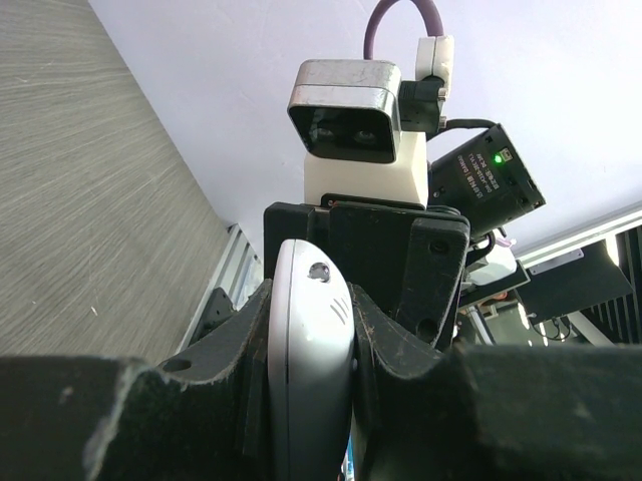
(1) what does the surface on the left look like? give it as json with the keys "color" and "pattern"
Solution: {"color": "grayish brown", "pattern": "wood grain"}
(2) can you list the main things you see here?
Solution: there's a black and white gripper, a silver camera-like device, some cables, a black cylindrical device, a wood-grain surface and a pale wall.
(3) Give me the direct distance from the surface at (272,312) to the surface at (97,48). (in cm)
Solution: 57.8 centimeters
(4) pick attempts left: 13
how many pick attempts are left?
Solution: there are 13 pick attempts left.
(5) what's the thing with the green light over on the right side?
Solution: a black cylindrical device
